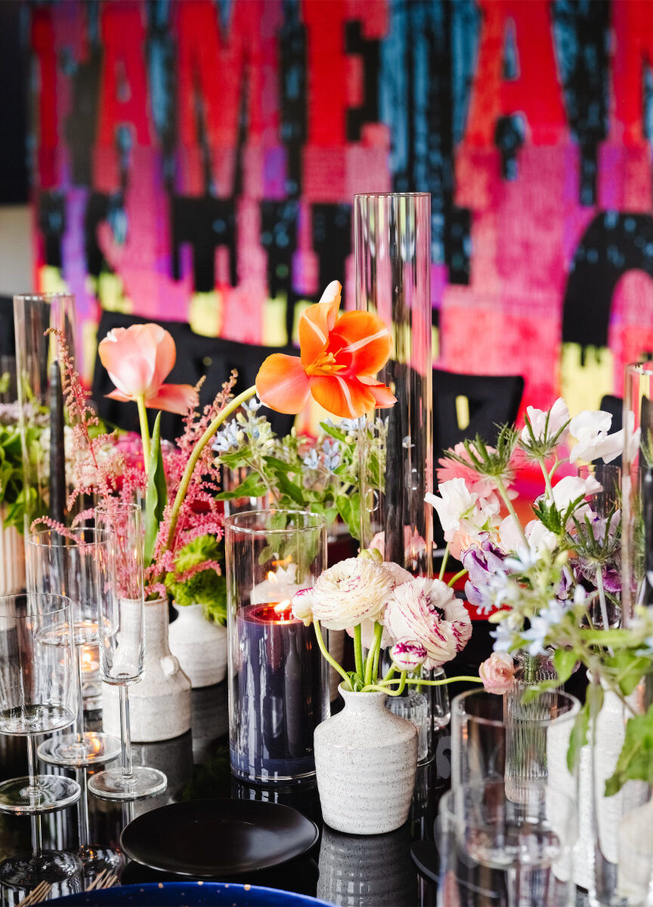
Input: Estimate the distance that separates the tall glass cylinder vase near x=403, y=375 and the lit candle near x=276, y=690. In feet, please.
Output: 1 foot
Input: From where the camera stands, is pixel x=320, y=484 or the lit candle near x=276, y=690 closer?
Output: the lit candle near x=276, y=690
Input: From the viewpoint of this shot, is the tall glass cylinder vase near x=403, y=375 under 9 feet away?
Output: yep
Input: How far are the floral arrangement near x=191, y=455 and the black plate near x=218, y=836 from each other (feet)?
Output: 1 foot
